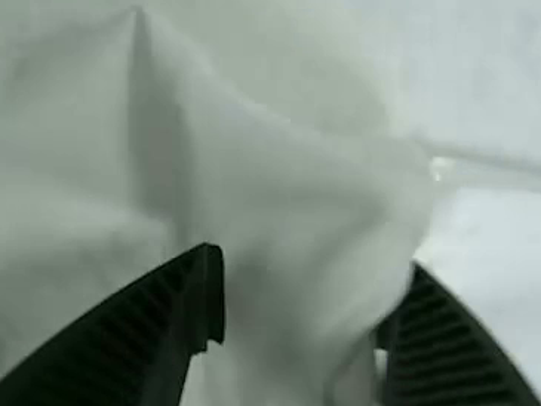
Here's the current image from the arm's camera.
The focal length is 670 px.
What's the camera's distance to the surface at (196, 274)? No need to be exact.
Looks like 13 cm.

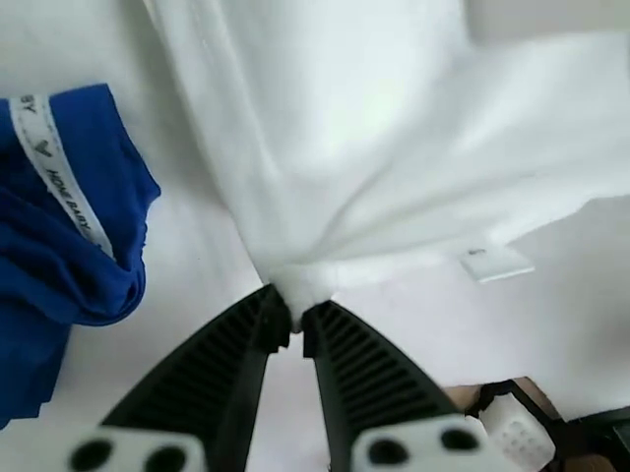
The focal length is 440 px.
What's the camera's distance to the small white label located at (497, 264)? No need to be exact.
Looks like 20 cm.

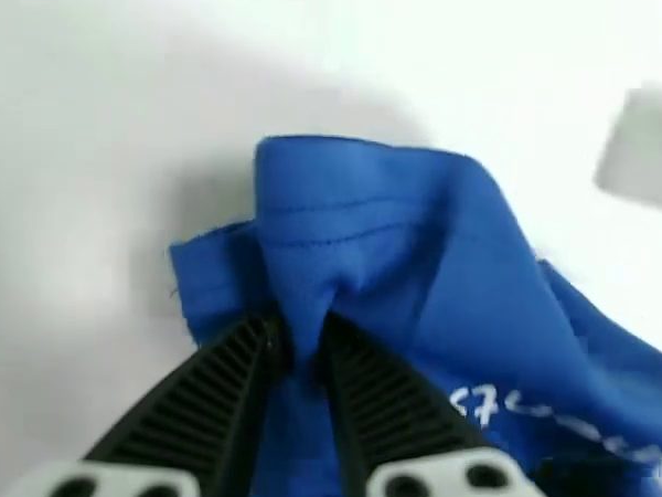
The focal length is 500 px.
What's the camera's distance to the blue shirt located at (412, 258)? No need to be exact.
Looks like 14 cm.

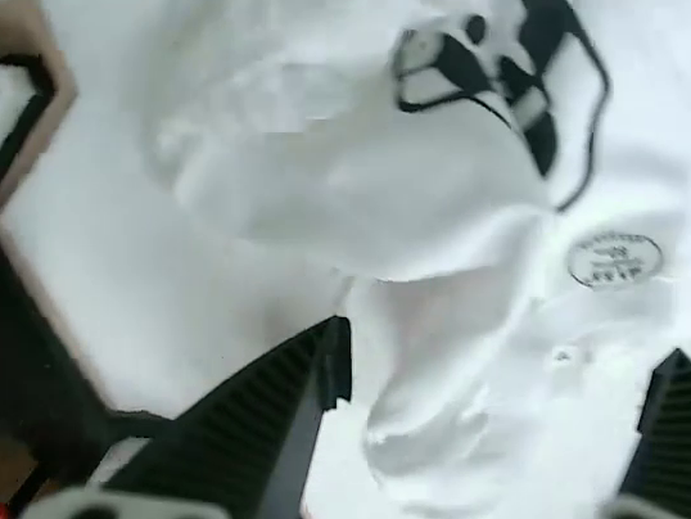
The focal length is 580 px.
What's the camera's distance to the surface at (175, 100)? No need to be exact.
Looks like 22 cm.

